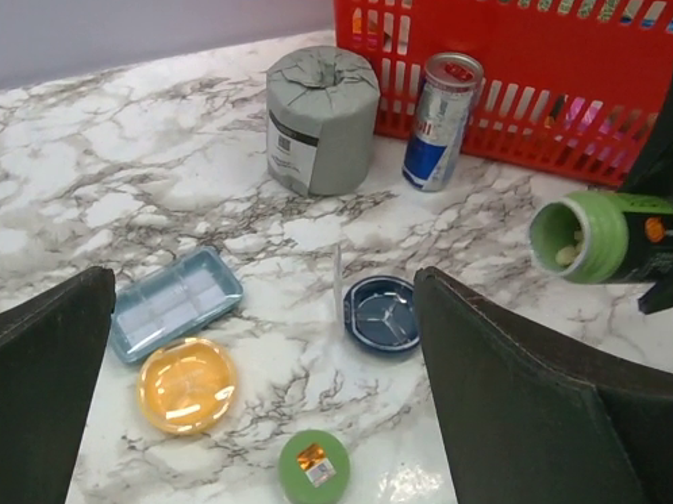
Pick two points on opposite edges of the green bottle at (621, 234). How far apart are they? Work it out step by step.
Actual size: about 4.5 cm
Edges: (621, 193), (621, 281)
Apparent size = 281 - 193 = 88 px
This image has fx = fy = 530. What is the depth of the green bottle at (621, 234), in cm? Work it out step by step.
Distance from the camera = focal length * actual size / apparent size = 530 * 4.5 / 88 = 27.1 cm
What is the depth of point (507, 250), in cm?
50.4
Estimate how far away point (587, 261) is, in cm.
26.0
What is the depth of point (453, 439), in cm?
11.7
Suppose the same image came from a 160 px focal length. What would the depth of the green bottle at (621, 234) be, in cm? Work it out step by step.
Distance from the camera = focal length * actual size / apparent size = 160 * 4.5 / 88 = 8.2 cm
